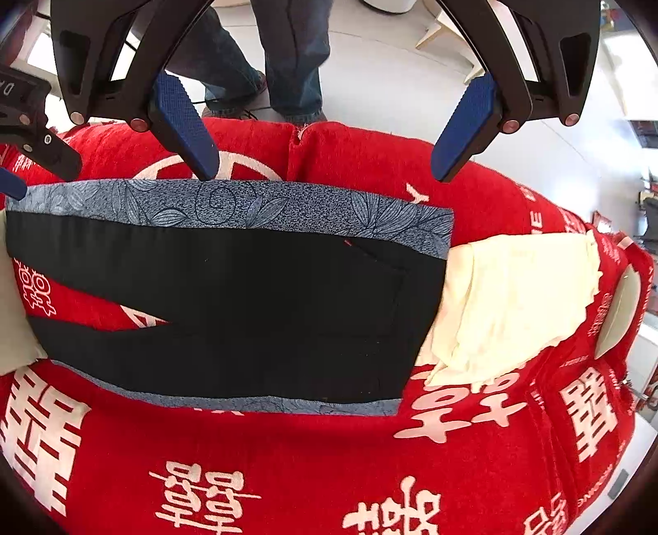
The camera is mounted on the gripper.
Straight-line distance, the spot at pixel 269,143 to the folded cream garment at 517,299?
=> 46.2 cm.
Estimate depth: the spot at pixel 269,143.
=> 29.9 cm.
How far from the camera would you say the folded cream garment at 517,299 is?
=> 34.7 cm.
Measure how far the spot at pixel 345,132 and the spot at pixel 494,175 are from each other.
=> 26.4 cm.
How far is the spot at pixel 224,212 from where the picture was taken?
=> 26.3 cm.
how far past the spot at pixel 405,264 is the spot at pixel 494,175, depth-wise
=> 5.1 cm.
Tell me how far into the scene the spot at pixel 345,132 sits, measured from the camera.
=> 31.2 cm.
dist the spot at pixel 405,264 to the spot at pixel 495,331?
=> 23.9 cm.
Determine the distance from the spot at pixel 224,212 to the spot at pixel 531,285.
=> 49.8 cm.
